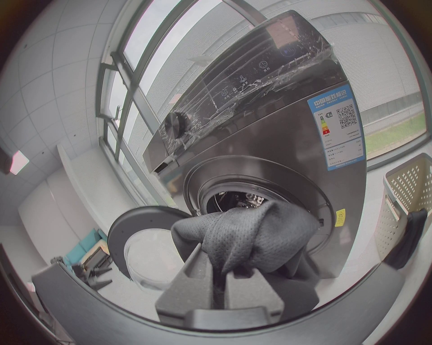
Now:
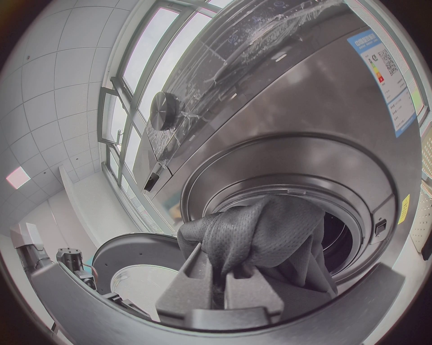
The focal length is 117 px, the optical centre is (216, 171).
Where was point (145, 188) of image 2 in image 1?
[155, 170]
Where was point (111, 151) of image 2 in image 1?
[109, 126]
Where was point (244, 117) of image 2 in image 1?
[226, 143]
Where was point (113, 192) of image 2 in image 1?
[110, 166]
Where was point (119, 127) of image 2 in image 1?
[119, 103]
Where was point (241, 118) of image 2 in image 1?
[224, 144]
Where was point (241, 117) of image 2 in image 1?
[225, 143]
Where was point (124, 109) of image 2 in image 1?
[125, 84]
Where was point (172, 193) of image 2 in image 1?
[178, 176]
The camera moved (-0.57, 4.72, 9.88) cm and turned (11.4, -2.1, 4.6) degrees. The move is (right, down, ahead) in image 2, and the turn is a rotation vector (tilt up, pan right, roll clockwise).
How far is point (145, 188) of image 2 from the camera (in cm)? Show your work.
Same point in image 1: (155, 170)
Lens distortion: too large to triangulate
Estimated depth ≈ 30.8 cm
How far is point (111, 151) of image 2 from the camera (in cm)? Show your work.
Same point in image 1: (109, 126)
Lens distortion: too large to triangulate
Estimated depth ≈ 223.9 cm
